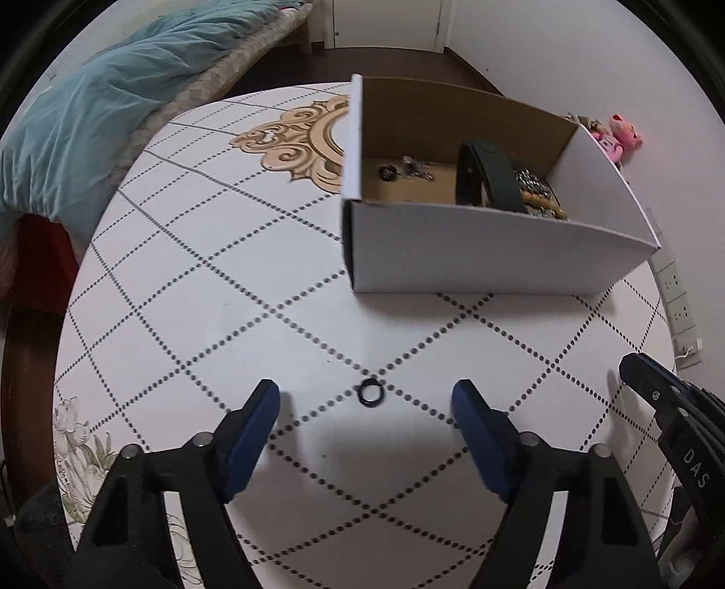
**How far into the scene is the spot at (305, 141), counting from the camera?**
204 mm

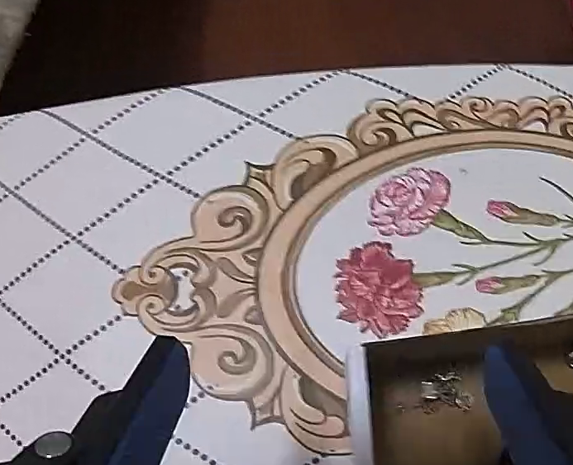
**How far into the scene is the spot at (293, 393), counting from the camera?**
236 mm

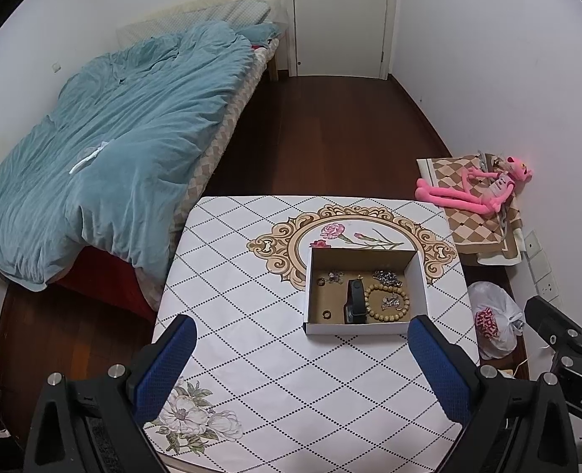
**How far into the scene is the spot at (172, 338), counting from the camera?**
90 mm

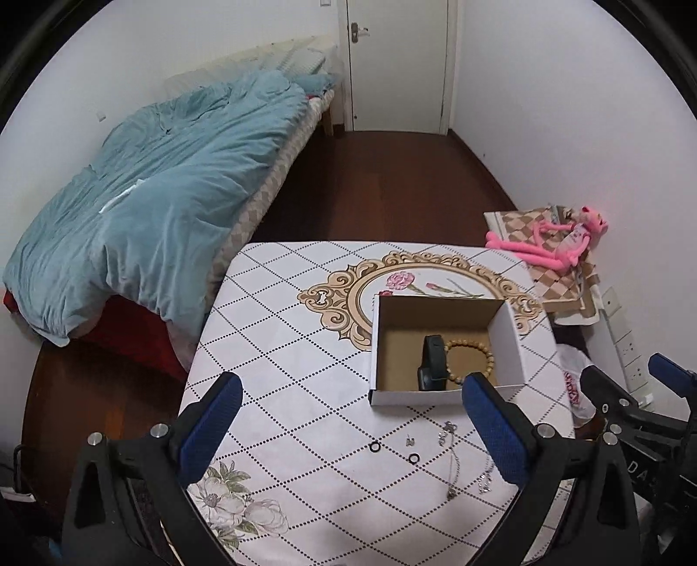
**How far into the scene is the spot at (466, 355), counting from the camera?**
343 mm

